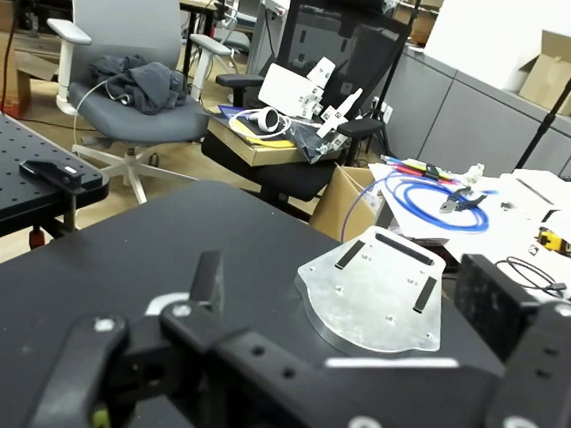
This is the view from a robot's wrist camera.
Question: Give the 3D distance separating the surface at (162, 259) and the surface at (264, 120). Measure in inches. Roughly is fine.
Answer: 46 inches.

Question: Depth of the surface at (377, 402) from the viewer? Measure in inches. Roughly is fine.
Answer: 3 inches.

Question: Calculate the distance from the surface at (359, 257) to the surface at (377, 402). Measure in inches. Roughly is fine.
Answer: 22 inches.

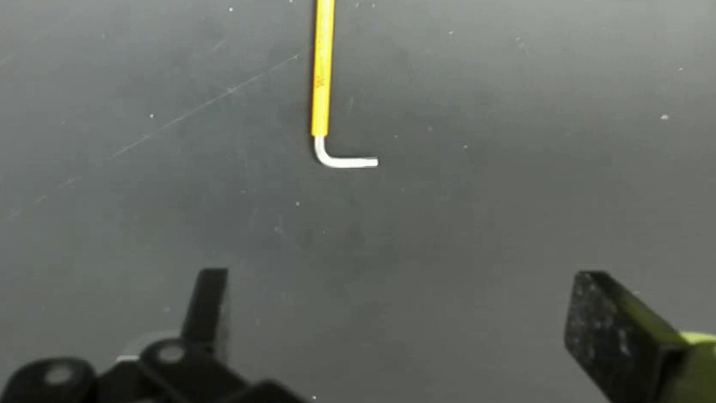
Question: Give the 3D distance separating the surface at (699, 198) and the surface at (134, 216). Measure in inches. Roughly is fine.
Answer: 12 inches.

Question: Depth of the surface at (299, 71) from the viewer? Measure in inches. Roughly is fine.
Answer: 12 inches.

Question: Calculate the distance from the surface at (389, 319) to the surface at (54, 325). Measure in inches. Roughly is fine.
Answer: 8 inches.

